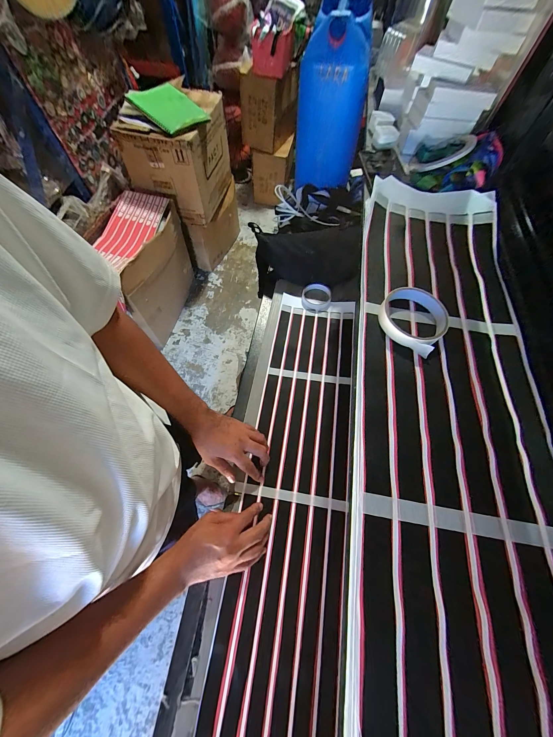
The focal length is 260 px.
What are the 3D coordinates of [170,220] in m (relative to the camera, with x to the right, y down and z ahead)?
(-0.578, -0.808, 1.414)

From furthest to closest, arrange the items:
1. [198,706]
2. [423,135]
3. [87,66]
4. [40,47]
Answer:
[87,66], [40,47], [423,135], [198,706]

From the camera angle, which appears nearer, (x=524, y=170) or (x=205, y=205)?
(x=524, y=170)

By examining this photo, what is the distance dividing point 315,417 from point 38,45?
1.831 meters

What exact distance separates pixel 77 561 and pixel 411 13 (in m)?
1.014

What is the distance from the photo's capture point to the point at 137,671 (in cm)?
94.9

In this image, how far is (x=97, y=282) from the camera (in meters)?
0.324

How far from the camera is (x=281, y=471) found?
1.789ft

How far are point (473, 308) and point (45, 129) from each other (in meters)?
1.734

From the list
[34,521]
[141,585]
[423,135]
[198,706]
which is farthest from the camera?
[423,135]

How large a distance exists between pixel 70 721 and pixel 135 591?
118.3 centimetres

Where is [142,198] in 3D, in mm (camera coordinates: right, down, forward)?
(-712, -901, 1368)

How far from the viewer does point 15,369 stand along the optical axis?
0.189 metres

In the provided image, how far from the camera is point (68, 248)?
28.8cm

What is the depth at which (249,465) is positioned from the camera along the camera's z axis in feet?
1.639

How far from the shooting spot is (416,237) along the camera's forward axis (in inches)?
17.50

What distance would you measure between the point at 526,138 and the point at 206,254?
5.719 feet

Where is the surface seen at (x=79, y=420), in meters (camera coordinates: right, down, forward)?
(-0.176, 0.046, 0.231)

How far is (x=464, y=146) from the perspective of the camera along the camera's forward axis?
1.516 ft

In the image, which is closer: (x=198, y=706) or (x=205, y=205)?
(x=198, y=706)

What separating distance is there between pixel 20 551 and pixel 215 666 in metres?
0.419

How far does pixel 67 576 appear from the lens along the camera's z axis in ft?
0.766

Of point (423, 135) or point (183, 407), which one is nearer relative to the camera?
point (183, 407)
